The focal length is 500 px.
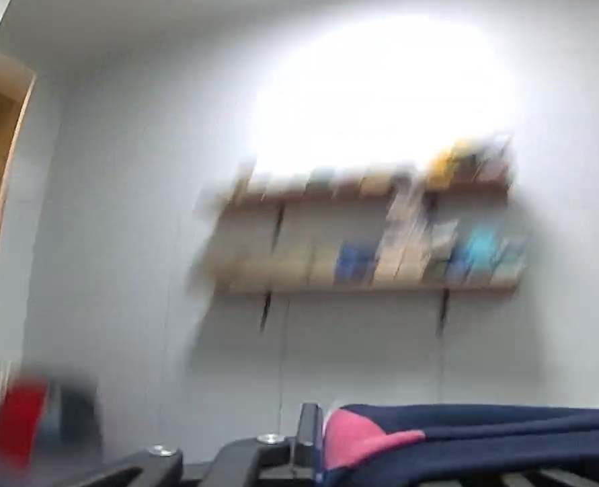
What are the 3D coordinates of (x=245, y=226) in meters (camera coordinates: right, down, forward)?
(-0.221, -0.072, 2.034)

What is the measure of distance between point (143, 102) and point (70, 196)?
648 mm

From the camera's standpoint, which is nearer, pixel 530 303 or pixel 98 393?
pixel 530 303

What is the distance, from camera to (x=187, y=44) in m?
2.583

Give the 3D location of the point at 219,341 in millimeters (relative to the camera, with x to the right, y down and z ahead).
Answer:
(-318, 381, 1931)

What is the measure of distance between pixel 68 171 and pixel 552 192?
2.461 meters

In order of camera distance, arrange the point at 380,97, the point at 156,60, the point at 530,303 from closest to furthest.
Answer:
1. the point at 530,303
2. the point at 380,97
3. the point at 156,60

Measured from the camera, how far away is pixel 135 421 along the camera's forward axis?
78.28 inches

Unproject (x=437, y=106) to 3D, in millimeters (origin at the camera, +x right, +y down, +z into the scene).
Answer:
(532, -547, 1860)

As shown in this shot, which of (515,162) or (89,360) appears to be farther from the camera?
(89,360)

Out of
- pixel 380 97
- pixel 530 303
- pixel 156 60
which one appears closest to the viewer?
pixel 530 303

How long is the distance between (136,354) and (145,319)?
157 mm

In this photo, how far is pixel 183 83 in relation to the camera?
8.168 feet

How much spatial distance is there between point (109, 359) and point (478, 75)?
2008 millimetres

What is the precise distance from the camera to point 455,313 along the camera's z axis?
1584 mm

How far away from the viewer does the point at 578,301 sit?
1.425 meters

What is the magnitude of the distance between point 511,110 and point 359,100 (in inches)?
24.47

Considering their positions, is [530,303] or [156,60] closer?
[530,303]

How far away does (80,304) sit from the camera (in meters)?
2.309

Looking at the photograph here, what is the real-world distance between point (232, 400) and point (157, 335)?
1.543 ft

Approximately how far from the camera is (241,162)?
7.094ft

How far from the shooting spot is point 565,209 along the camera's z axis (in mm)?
1534

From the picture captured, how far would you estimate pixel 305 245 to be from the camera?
189.5cm
